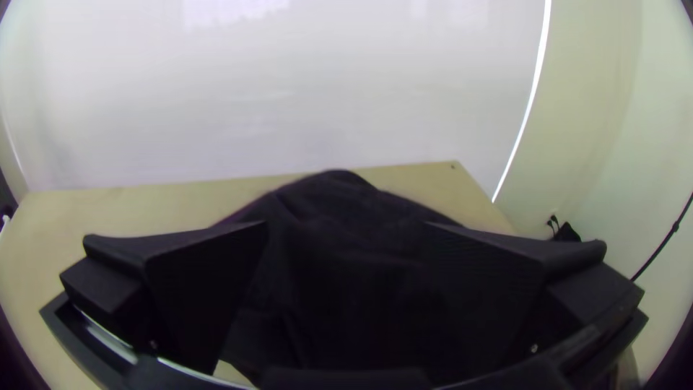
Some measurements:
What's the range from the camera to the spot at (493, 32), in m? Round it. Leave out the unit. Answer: 0.39
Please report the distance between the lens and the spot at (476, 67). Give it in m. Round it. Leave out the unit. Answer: 0.43
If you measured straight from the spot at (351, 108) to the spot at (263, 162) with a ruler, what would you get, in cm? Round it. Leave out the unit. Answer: 20
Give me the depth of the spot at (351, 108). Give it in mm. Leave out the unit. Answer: 440
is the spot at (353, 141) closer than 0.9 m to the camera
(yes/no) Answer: Yes.
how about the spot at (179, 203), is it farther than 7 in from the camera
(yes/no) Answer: Yes.
